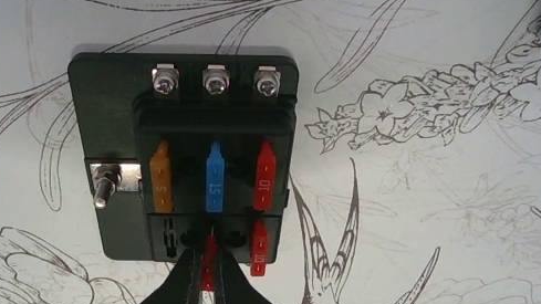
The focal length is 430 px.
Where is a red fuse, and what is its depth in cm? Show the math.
Location: (266, 159)
Edge pixels: (261, 211), (268, 142)
Size in pixels = √((268 − 261)² + (211 − 142)²) = 69 px
Actual size ≈ 2.1 cm
Depth = focal length × actual size ÷ size in pixels = 430 × 2.1 ÷ 69 = 13.1 cm
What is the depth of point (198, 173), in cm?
13.4
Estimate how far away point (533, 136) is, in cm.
14.8
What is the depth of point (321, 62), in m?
0.13
